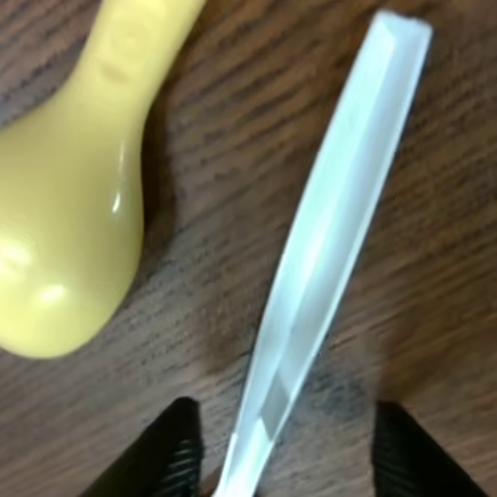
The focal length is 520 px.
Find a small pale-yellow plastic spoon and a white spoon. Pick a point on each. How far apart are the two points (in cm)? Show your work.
Small pale-yellow plastic spoon: pixel (40, 197), depth ≈ 7.8 cm
White spoon: pixel (363, 133), depth ≈ 7.8 cm
Difference across the image ≈ 5.0 cm
Depth difference = 7.8 - 7.8 = 0.0 cm
Straight-line distance = √(difference across the image² + depth difference²) = √(5.0² + 0.0²) = 5.0 cm
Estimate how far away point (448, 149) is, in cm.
8.0
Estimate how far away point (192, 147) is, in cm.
8.4
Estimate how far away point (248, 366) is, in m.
0.101
